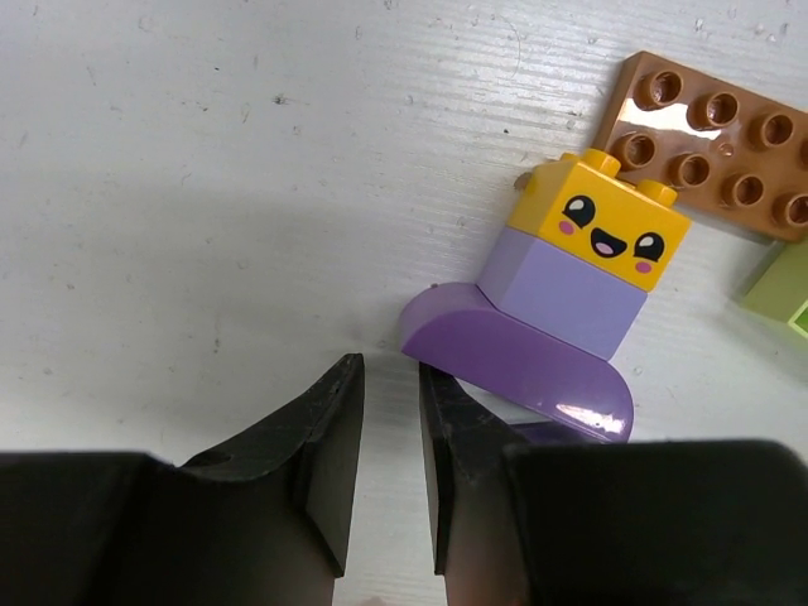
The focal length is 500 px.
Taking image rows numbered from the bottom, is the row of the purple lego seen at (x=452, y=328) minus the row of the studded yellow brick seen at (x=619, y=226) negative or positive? Negative.
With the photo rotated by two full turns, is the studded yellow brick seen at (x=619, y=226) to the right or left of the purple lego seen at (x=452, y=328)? Right.
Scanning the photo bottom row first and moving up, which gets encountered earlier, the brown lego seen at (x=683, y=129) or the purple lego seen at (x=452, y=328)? The purple lego.
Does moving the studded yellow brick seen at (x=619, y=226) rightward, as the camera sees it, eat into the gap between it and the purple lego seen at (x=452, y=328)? No.
